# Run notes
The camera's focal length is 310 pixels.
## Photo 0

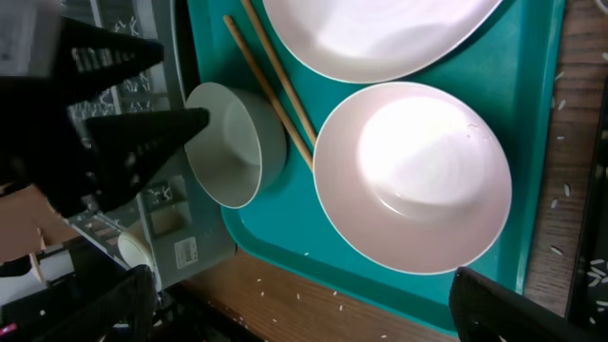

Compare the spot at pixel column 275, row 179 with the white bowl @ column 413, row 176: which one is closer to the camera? white bowl @ column 413, row 176
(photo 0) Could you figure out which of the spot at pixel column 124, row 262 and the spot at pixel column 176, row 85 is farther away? spot at pixel column 124, row 262
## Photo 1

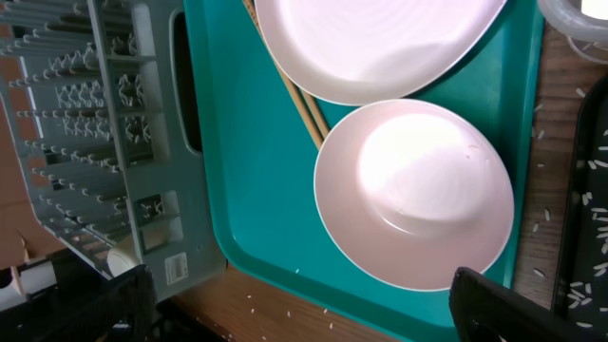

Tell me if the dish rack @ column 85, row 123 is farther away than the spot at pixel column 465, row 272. Yes.
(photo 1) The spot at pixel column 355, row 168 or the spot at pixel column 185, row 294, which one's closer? spot at pixel column 355, row 168
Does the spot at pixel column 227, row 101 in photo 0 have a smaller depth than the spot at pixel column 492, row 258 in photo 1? No.
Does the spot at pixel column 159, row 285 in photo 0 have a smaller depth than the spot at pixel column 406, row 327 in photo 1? No.
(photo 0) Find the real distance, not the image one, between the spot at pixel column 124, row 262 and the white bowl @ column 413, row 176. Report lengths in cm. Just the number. 38.5
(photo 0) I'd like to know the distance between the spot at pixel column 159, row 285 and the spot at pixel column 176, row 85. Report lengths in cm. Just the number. 21.8
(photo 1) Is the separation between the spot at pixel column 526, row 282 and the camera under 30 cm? Yes.
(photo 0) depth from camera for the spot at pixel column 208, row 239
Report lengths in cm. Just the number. 37.3
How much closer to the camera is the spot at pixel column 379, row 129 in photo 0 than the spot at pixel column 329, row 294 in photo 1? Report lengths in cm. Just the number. 6.8
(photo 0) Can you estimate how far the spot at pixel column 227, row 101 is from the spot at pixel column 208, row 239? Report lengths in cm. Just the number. 16.9
